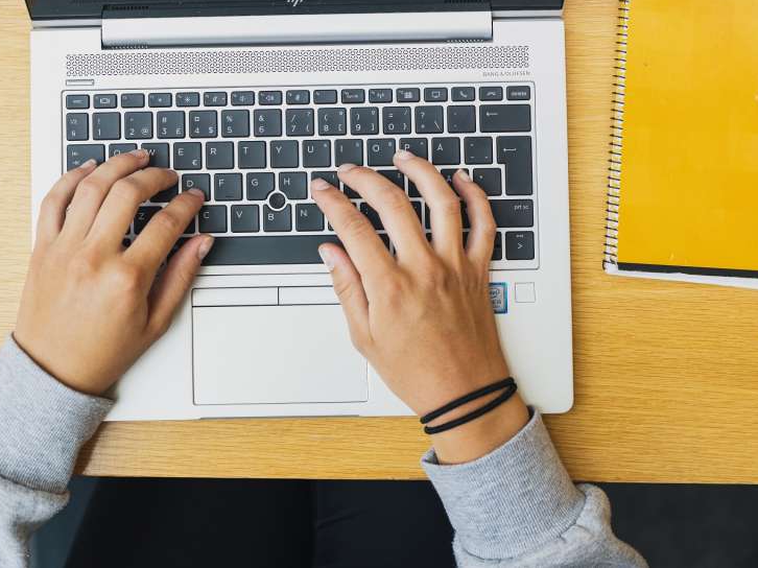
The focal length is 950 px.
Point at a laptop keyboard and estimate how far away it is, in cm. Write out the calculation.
Location: (309, 147)
Opposite edges: (65, 150), (534, 166)
Size in pixels = sqrt((534 - 65)^2 + (166 - 150)^2) = 469 px
True size: about 27.8 cm
Distance from the camera = focal length * true size / size in pixels = 950 * 27.8 / 469 = 56.3 cm
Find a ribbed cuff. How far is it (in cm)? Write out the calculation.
Location: (508, 495)
Opposite edges: (447, 509), (573, 482)
Size in pixels = sqrt((573 - 447)^2 + (509 - 482)^2) = 129 px
True size: about 7.2 cm
Distance from the camera = focal length * true size / size in pixels = 950 * 7.2 / 129 = 53.0 cm
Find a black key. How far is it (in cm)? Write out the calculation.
Location: (265, 247)
Opposite edges: (211, 249), (337, 241)
Size in pixels = sqrt((337 - 211)^2 + (249 - 241)^2) = 126 px
True size: about 7.5 cm
Distance from the camera = focal length * true size / size in pixels = 950 * 7.5 / 126 = 56.5 cm
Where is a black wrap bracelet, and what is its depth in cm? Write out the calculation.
Location: (470, 398)
Opposite edges: (425, 427), (516, 384)
Size in pixels = sqrt((516 - 425)^2 + (427 - 384)^2) = 101 px
True size: about 5.7 cm
Distance from the camera = focal length * true size / size in pixels = 950 * 5.7 / 101 = 53.6 cm
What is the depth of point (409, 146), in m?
0.564
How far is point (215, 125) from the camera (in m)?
0.562
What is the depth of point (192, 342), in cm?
55.4
